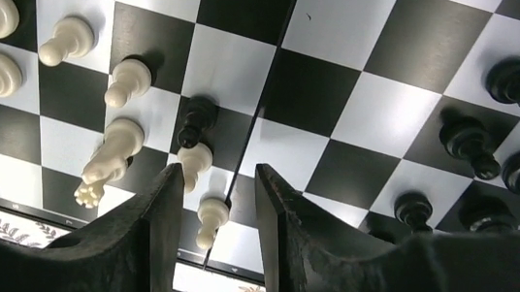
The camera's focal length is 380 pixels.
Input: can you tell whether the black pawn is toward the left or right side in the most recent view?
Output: Right.
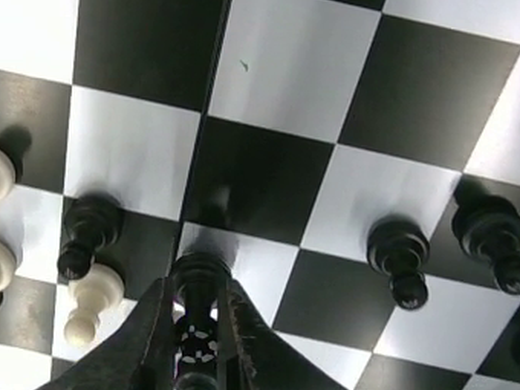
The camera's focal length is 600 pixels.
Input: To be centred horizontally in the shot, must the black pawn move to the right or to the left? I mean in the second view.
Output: Left.
